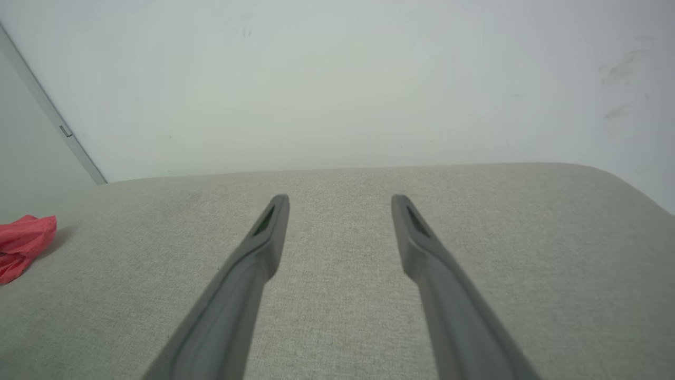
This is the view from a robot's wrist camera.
Q1. Which has more distance from the camera: the spot at pixel (290, 55) or the spot at pixel (289, 275)?
A1. the spot at pixel (290, 55)

Q2. Give me the depth of the spot at pixel (465, 315). I need it in cm.
A2. around 6.1cm

Q3. So how much further back is the spot at pixel (220, 88) than the spot at pixel (582, 237), then? I need it in cm.
A3. around 33.0cm

Q4. Give the 3D distance separating the spot at pixel (465, 315) and the spot at pixel (220, 88). I need it in cm.
A4. around 67.5cm

